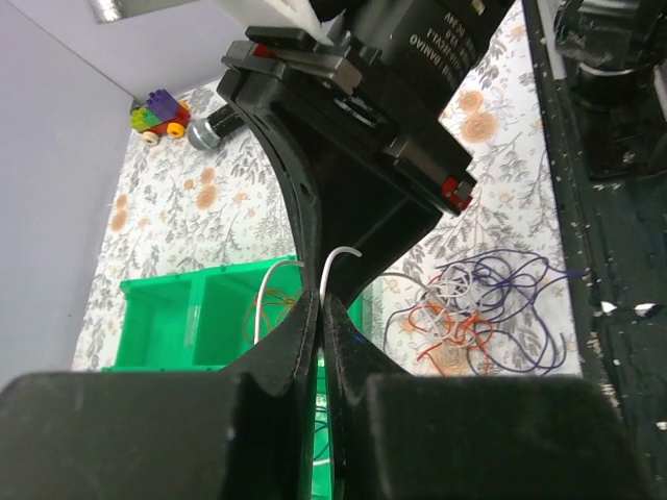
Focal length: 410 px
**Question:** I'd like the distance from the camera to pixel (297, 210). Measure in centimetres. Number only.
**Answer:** 17.7

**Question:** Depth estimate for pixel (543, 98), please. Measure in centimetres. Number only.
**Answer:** 44.8

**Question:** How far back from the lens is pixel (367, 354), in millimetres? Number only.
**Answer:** 89

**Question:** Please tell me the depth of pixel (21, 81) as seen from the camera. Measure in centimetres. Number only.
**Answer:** 65.5

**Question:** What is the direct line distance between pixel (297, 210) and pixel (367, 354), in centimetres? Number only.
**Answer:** 10.0

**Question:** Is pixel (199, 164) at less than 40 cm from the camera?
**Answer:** no

